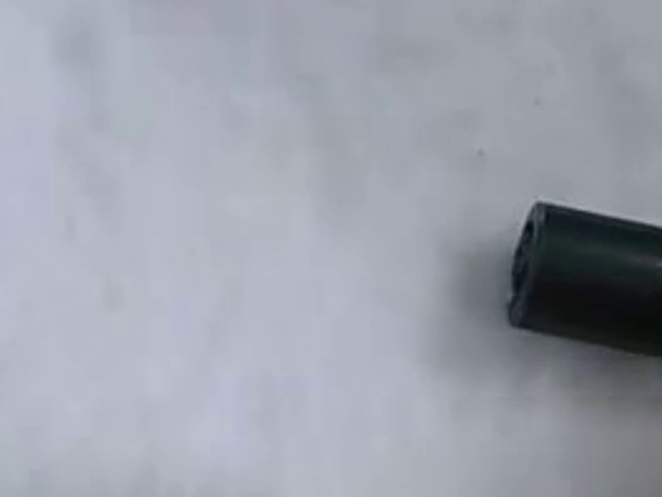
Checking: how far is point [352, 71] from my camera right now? Around 174 millimeters
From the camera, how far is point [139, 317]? Around 158 millimeters
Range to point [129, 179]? Around 166 millimeters
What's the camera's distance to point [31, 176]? Around 165 millimeters
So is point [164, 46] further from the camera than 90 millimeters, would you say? Yes
